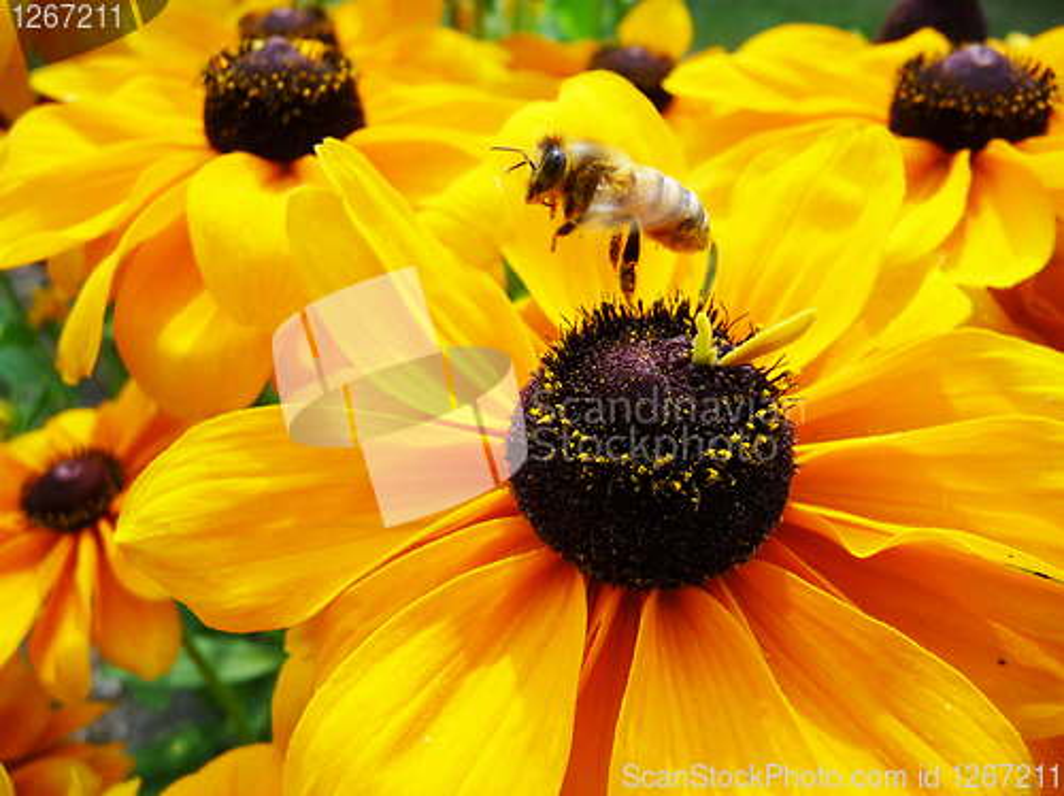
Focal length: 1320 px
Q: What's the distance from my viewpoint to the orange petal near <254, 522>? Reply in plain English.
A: The range from the camera to the orange petal near <254, 522> is 8.5 cm.
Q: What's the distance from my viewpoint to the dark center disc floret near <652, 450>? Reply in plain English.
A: The range from the camera to the dark center disc floret near <652, 450> is 8.1 cm.
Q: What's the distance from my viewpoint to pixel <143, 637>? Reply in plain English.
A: The range from the camera to pixel <143, 637> is 10.9 cm.
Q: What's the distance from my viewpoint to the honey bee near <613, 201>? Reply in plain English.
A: The range from the camera to the honey bee near <613, 201> is 9.1 cm.
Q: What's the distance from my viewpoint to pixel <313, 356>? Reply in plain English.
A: The range from the camera to pixel <313, 356> is 9.0 cm.
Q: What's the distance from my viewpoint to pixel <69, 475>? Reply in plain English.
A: The range from the camera to pixel <69, 475> is 12.3 cm.
